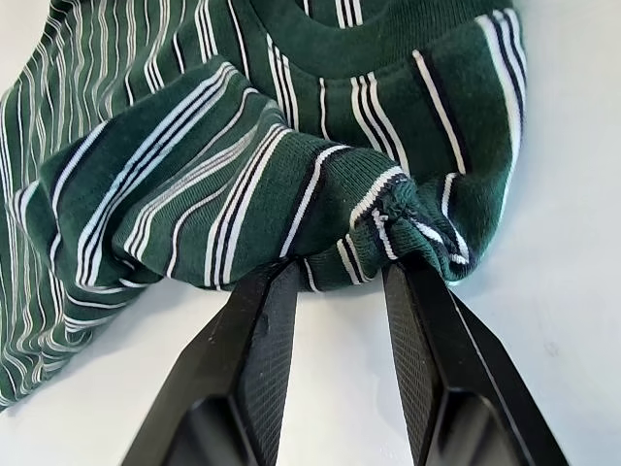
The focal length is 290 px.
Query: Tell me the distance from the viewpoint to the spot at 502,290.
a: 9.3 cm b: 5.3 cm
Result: a
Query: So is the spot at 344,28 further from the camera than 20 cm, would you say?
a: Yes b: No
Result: b
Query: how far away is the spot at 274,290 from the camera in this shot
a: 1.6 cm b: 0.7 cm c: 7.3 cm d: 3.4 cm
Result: c
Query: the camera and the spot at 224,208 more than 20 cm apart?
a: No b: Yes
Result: a
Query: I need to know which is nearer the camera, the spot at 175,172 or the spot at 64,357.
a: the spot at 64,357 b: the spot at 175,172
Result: b
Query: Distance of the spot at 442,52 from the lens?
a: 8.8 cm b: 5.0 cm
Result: a
